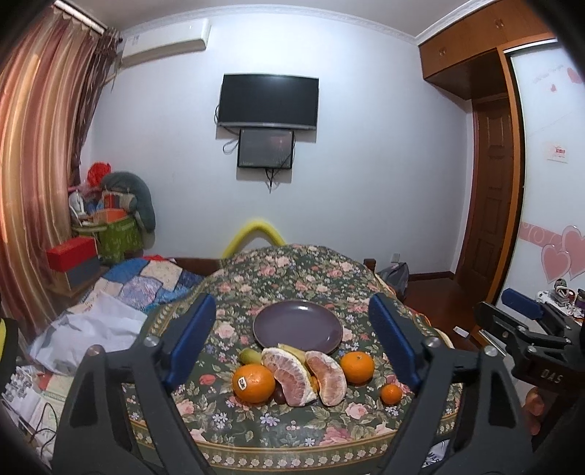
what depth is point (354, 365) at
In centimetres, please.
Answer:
32.5 cm.
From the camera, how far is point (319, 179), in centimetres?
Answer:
169.7 cm.
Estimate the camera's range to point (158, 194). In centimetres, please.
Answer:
156.5 cm.
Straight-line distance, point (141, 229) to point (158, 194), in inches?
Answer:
13.6 in.
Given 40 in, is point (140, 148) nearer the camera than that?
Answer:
No.
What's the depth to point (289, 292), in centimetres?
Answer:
70.3 cm.
